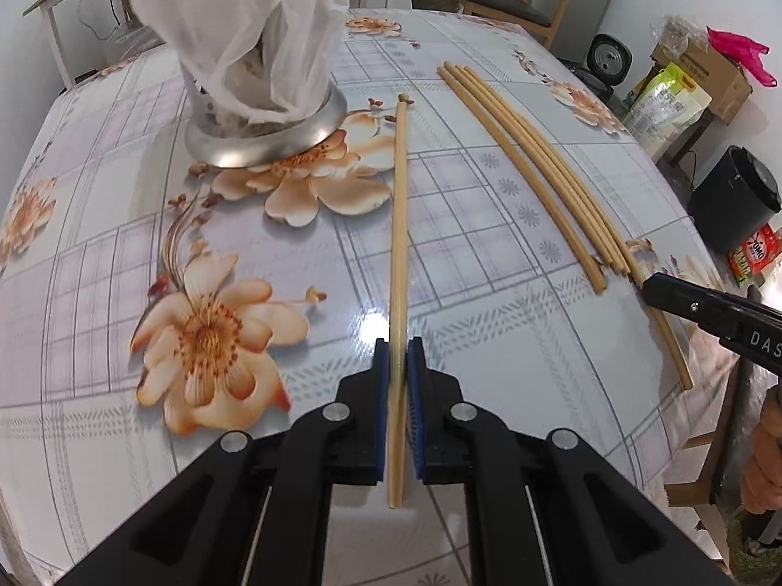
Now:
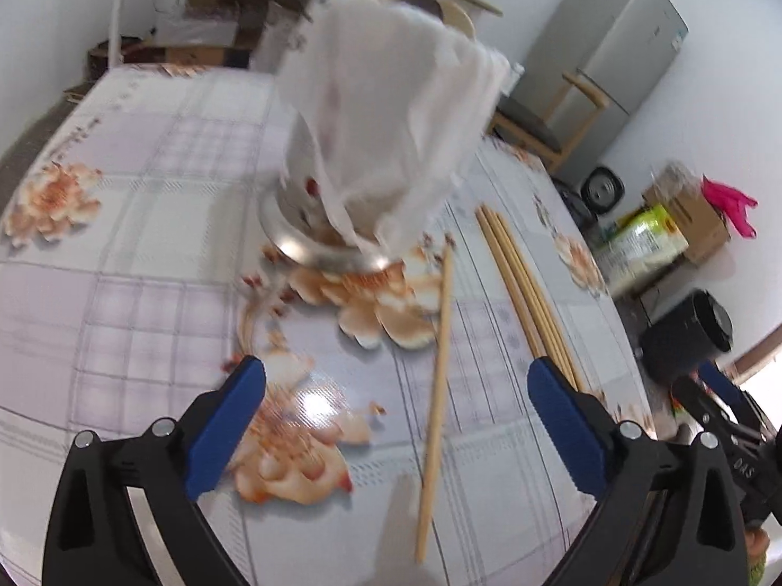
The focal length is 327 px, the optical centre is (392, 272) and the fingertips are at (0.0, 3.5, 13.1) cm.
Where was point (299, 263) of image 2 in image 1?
[224, 167]
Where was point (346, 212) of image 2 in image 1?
[226, 88]
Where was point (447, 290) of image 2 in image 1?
[403, 145]
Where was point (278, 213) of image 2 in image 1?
[198, 131]
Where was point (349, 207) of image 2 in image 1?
[232, 84]
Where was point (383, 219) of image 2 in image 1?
[273, 79]
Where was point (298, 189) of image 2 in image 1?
[198, 97]
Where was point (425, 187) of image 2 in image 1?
[291, 19]
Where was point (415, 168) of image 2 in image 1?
[259, 5]
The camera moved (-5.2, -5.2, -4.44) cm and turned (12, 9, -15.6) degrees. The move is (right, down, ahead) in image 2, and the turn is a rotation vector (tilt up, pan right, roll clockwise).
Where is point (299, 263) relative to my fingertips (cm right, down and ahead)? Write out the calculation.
In image 1: (224, 167)
Lens distortion: too large to triangulate
Estimated depth ≈ 21.5 cm
Right of the camera ≈ -6.3 cm
Down from the camera ≈ -0.6 cm
From the fingertips = (right, down, depth) - fingertips = (-6.3, -0.6, 21.5) - (0.0, 3.5, 13.1) = (-6.3, -4.1, 8.4) cm
If I closed now, would that point be between the fingertips? no
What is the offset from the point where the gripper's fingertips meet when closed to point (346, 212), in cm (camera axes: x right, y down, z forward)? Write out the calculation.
In image 1: (226, 88)
Lens distortion: too large to triangulate
Estimated depth ≈ 17.9 cm
Right of the camera = (x - centre x) * depth / focal length = (346 - 392) * 17.9 / 327 = -2.5 cm
Down from the camera = (y - centre y) * depth / focal length = (212 - 272) * 17.9 / 327 = -3.3 cm
From the fingertips = (right, down, depth) - fingertips = (-2.5, -3.3, 17.9) - (0.0, 3.5, 13.1) = (-2.5, -6.8, 4.8) cm
If I closed now, would that point be between the fingertips? no
